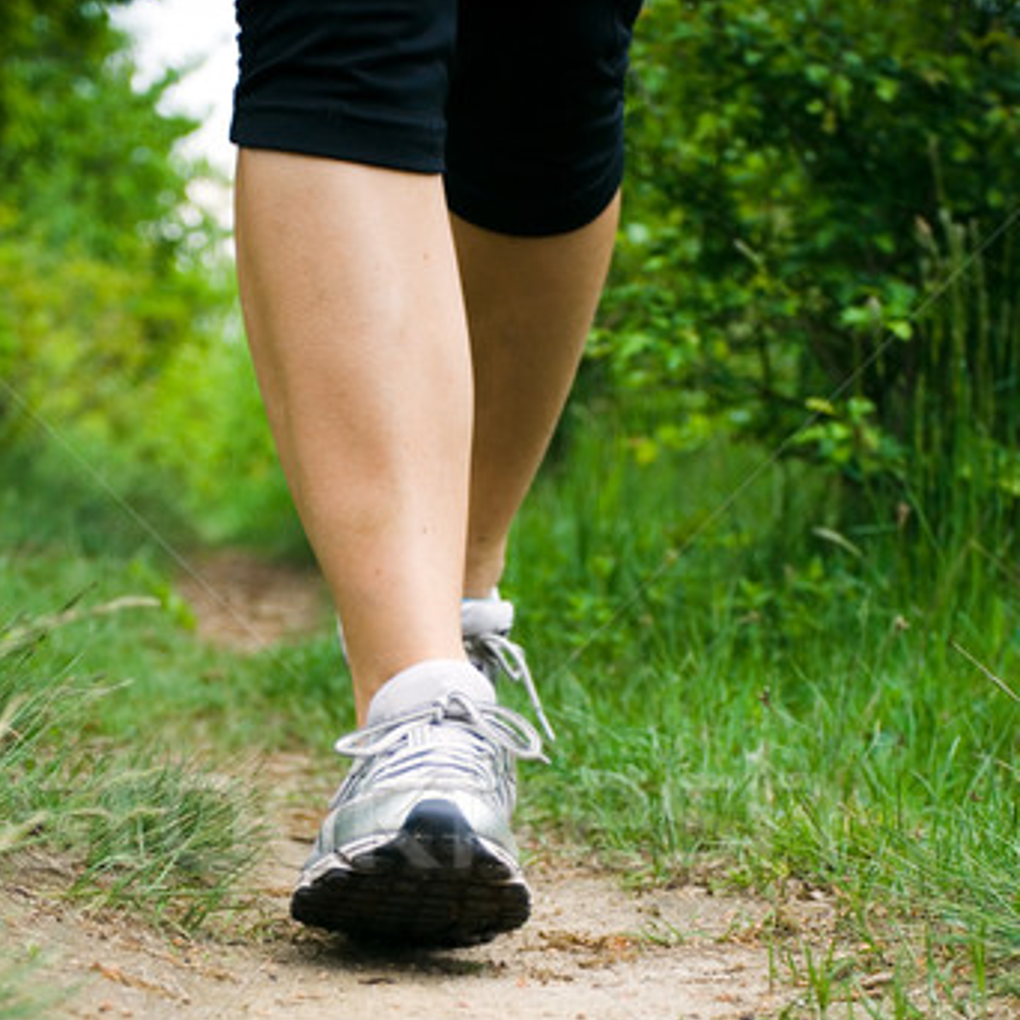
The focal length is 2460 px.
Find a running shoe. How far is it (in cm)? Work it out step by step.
Position in the image: (425, 818)
Edge pixels: (389, 940), (469, 666)
Apparent span = sqrt((469 - 389)^2 + (940 - 666)^2) = 285 px
Actual span ≈ 13.4 cm
Distance = focal length * actual span / apparent span = 2460 * 13.4 / 285 = 115.7 cm
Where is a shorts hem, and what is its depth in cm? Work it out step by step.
Position in the image: (341, 138)
Edge pixels: (234, 123), (442, 150)
Apparent span = sqrt((442 - 234)^2 + (150 - 123)^2) = 210 px
Actual span ≈ 9.8 cm
Distance = focal length * actual span / apparent span = 2460 * 9.8 / 210 = 114.8 cm
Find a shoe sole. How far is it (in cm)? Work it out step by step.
Position in the image: (419, 887)
Edge pixels: (293, 896), (523, 878)
Apparent span = sqrt((523 - 293)^2 + (896 - 878)^2) = 231 px
Actual span ≈ 10.7 cm
Distance = focal length * actual span / apparent span = 2460 * 10.7 / 231 = 113.9 cm
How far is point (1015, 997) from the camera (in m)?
1.119
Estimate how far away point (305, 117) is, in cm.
114.4
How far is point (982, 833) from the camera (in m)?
1.262
